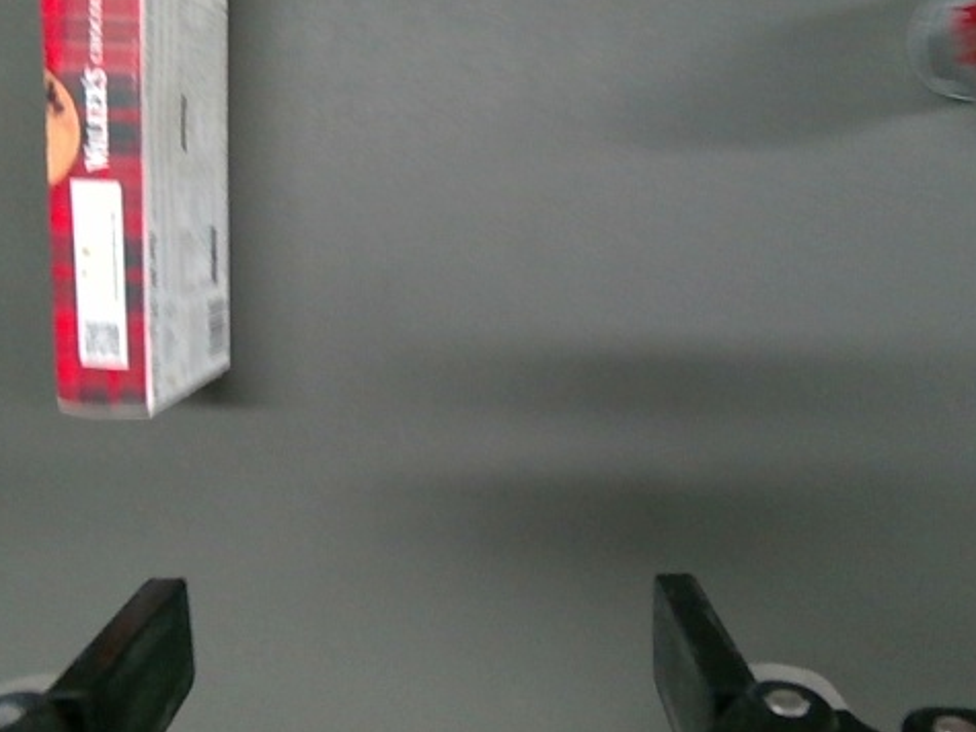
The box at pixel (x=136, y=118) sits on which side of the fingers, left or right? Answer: Left.
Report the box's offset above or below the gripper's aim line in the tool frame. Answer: Up: 10.6 cm.
